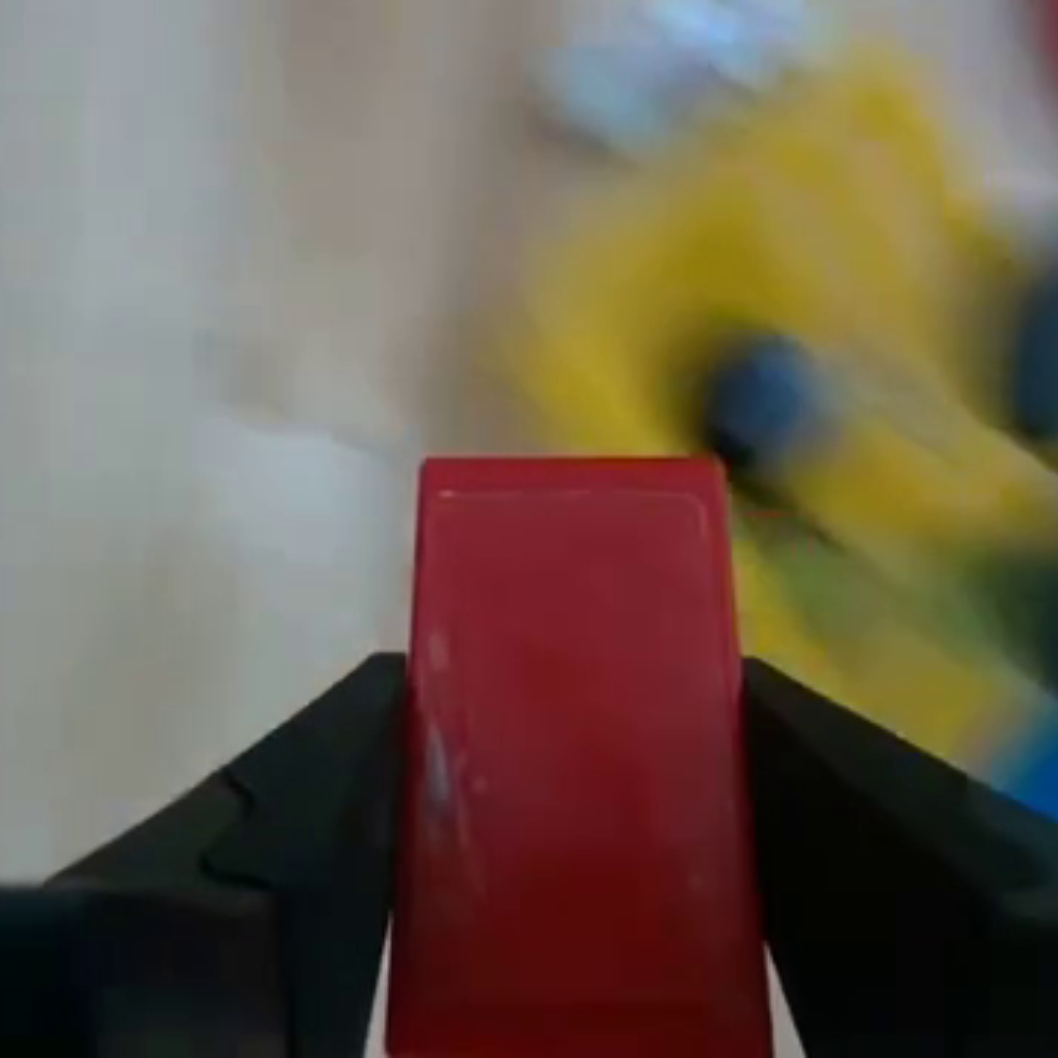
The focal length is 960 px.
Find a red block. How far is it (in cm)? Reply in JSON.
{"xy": [580, 953], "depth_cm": 8.1}
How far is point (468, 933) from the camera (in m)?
0.081
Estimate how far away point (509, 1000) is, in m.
0.079
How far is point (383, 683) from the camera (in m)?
0.096
